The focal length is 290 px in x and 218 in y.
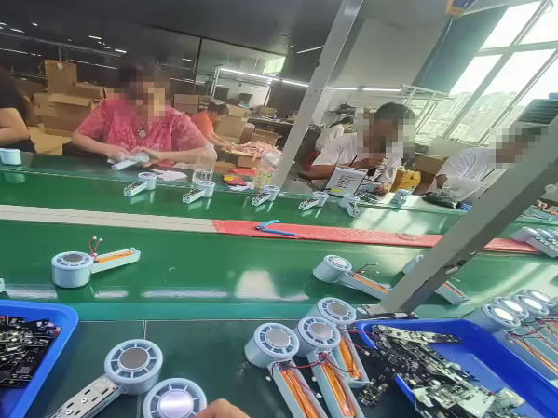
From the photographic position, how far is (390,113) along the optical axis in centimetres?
167.7

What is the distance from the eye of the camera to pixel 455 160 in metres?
2.215

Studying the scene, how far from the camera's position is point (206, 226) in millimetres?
750

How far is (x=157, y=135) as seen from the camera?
1120 millimetres

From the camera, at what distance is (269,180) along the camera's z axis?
1.137m

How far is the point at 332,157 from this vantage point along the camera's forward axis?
168.6 cm

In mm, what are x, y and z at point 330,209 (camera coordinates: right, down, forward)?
(204, 9, 1325)

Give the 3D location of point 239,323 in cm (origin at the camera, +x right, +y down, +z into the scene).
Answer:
(-5.7, 22.8, 41.1)

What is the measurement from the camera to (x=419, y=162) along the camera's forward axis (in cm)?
383.1

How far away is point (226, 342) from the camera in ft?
1.235

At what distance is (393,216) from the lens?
15.678 feet

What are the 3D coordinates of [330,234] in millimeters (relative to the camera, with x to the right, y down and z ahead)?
(139, 101, 891)
